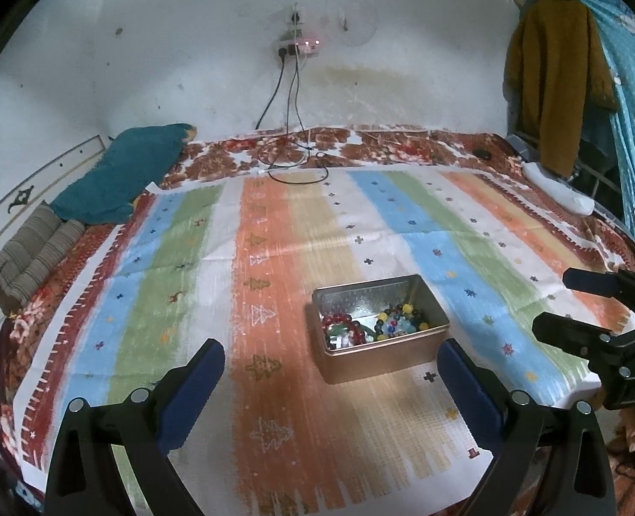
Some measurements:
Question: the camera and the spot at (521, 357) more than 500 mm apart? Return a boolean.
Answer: False

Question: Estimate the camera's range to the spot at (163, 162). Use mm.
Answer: About 806 mm.

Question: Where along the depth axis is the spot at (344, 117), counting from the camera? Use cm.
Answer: Roughly 104.1 cm from the viewpoint.

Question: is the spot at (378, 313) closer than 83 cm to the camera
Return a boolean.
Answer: True

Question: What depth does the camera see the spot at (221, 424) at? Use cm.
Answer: 22.0 cm, roughly.

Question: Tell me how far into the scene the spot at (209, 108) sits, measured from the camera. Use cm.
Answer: It's 93.5 cm away.

